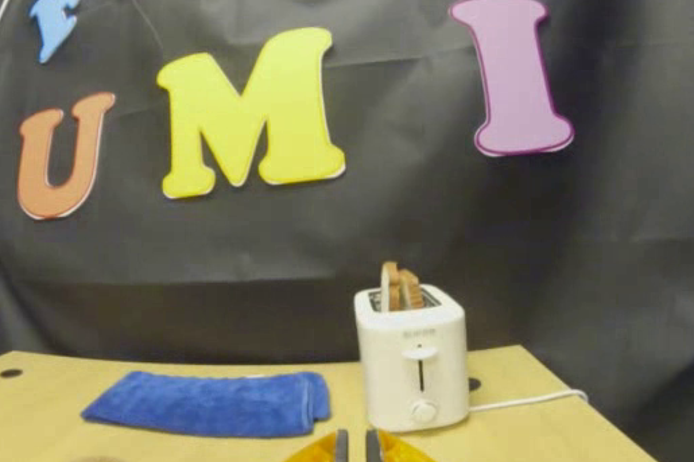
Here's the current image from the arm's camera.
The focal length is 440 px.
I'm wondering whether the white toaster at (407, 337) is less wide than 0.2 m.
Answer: Yep
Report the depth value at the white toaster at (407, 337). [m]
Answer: 0.439 m
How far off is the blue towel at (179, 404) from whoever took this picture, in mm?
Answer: 580 mm
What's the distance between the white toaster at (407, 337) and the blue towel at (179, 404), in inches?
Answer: 14.2 in
